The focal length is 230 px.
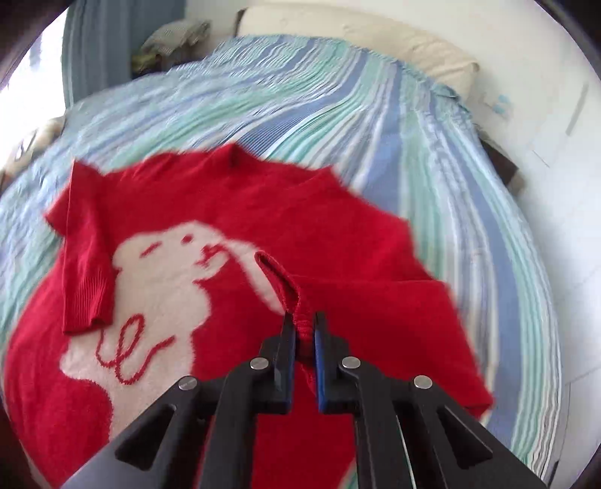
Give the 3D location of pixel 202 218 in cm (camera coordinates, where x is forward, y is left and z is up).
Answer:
(20.2, 9.6, 3.8)

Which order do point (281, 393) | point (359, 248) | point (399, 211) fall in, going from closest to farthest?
1. point (281, 393)
2. point (359, 248)
3. point (399, 211)

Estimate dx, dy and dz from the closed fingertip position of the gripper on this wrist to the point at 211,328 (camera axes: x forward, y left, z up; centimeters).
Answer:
(1.6, 6.5, -1.1)

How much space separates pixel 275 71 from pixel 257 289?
1.034 meters

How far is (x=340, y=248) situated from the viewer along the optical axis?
7.78 inches

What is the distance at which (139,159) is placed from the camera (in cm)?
25.4

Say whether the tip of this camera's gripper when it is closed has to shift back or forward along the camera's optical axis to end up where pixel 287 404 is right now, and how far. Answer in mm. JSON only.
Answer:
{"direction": "back", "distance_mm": 69}

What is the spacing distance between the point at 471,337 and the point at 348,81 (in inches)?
40.01

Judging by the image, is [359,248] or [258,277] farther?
[359,248]

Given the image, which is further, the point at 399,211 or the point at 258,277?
the point at 399,211

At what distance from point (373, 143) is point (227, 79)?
0.655 metres

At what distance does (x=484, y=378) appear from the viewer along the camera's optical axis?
144 millimetres

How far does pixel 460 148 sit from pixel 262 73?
79.8cm

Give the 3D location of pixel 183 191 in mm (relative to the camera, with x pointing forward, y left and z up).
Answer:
(218, 130, 73)

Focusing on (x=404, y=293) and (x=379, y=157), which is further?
(x=379, y=157)

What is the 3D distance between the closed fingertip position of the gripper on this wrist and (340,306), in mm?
40

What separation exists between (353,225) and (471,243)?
0.170 meters

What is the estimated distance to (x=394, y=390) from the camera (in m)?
0.064

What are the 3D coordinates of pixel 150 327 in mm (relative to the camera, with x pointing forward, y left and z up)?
(138, 112, -50)

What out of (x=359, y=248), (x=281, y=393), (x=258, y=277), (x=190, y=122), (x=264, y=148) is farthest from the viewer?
(x=190, y=122)

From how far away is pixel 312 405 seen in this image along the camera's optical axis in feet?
0.399

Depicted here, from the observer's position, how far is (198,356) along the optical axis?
0.133m

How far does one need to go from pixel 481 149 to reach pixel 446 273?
32.96 inches

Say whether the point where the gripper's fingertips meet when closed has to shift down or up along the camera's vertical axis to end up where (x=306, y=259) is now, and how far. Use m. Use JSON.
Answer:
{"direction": "up", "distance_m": 0.036}

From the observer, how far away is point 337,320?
15.5cm

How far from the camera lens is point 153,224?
192 mm

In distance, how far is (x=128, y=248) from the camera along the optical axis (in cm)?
17.2
